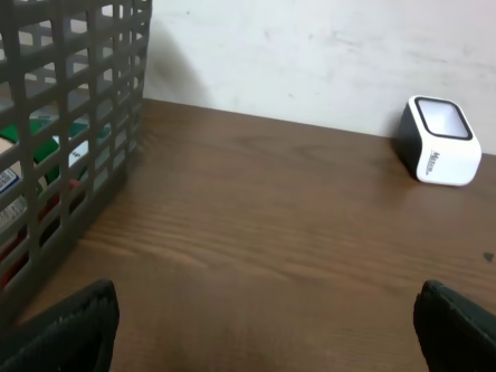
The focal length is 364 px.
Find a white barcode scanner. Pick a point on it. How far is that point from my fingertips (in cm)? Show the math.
Where the fingertips would meet: at (260, 299), depth ≈ 9.5 cm
White barcode scanner: at (441, 140), depth ≈ 48.1 cm
Ahead = object depth - fingertip depth = 48.1 - 9.5 = 38.6 cm
Right of the fingertips ≈ 23.7 cm
Down from the fingertips ≈ -7.5 cm
Total distance = √(ahead² + right² + down²) = √(38.6² + 23.7² + (-7.5)²) = 45.9 cm
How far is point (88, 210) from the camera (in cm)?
33.5
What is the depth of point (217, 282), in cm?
30.5
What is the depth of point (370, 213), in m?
0.421
